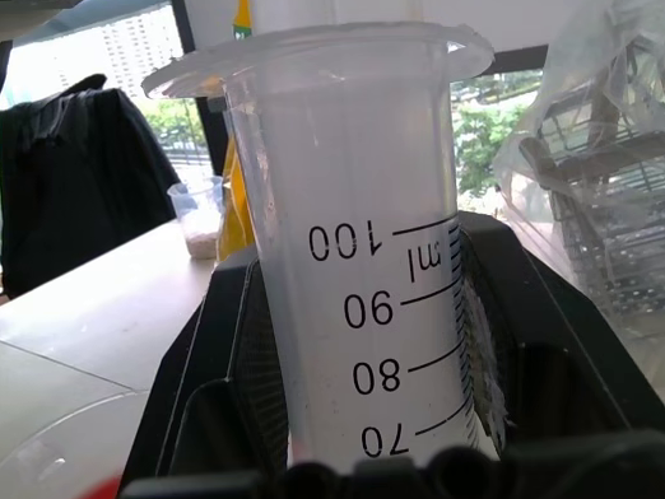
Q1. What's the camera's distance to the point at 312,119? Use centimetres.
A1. 7.0

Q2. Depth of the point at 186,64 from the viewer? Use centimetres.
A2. 7.1

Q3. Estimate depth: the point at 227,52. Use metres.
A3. 0.069

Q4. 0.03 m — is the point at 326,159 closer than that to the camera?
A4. no

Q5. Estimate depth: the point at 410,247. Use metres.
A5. 0.075

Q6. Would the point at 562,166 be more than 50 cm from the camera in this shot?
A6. no

